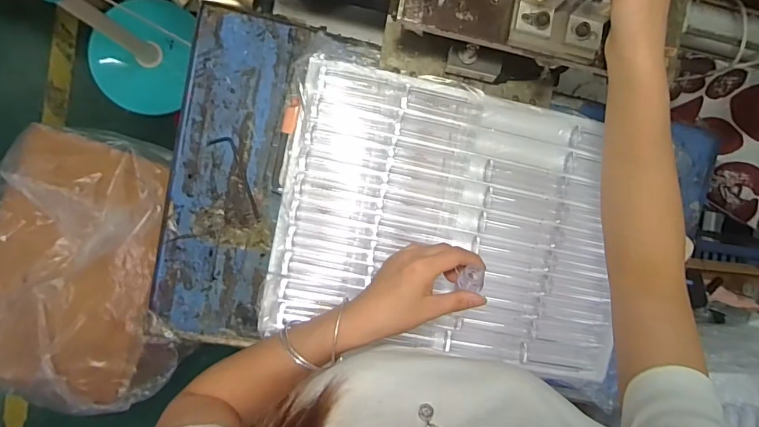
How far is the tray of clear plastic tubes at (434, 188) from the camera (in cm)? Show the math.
Edges: (277, 216), (606, 268)
Physical size: about 38.1 cm
Size in pixels = sqrt((606 - 277)^2 + (268 - 216)^2) = 333 px
Focal length: about 430 px
Depth = focal length * physical size / size in pixels = 430 * 38.1 / 333 = 49.2 cm
